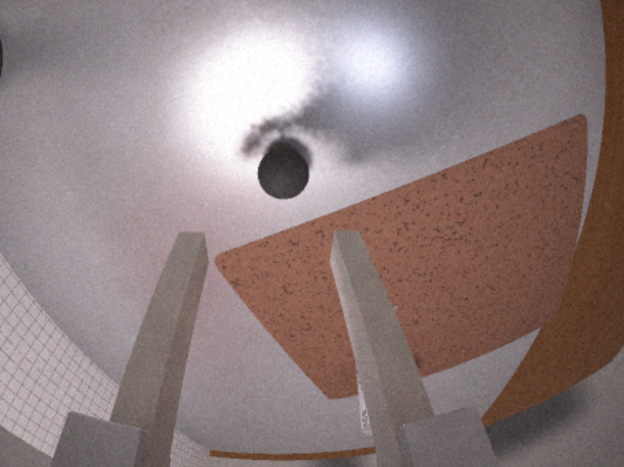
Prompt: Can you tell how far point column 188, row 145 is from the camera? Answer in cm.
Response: It's 22.6cm away.

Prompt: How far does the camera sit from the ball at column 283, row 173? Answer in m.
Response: Roughly 0.204m from the viewpoint.

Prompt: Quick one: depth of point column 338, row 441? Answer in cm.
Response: Maybe 67.2cm.

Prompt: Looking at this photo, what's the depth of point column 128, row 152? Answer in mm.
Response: I'd say 225mm.

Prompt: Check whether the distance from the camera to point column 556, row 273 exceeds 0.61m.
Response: no

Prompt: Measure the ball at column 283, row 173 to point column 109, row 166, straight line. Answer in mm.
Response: About 174mm, straight-line.

